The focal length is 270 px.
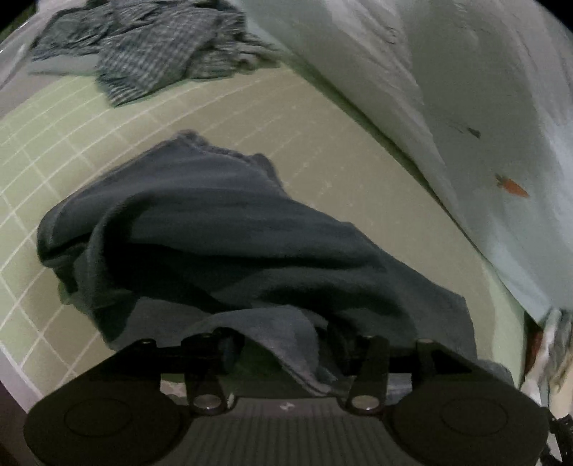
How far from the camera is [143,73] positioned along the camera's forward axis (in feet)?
0.72

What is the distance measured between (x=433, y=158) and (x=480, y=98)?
0.15 metres

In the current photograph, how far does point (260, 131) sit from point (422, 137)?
0.951ft

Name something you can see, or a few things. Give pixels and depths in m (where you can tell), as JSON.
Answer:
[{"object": "green grid mat", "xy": [53, 151]}, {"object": "pale sheet", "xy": [483, 90], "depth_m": 0.253}, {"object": "checked shirt", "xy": [143, 54], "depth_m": 0.206}, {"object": "dark blue cloth", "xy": [215, 244]}]

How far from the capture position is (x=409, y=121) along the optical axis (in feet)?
1.25

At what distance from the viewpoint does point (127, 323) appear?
160 mm

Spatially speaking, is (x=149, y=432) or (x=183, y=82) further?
(x=183, y=82)

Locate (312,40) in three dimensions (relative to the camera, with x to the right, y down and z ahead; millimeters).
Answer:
(47, -397, 356)

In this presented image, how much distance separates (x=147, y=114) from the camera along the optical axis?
0.24m

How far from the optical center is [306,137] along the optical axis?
0.34 metres

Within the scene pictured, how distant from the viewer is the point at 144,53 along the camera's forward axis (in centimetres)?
20.6

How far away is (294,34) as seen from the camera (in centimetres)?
36.6

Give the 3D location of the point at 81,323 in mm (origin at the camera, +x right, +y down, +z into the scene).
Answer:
(-157, 49, 153)

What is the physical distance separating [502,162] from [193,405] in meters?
0.51

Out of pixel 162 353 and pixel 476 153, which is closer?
pixel 162 353

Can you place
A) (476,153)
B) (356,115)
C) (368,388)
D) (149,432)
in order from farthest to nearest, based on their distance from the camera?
(356,115) > (476,153) > (368,388) > (149,432)

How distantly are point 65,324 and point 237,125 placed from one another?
0.924 feet

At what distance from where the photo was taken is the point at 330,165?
342 mm
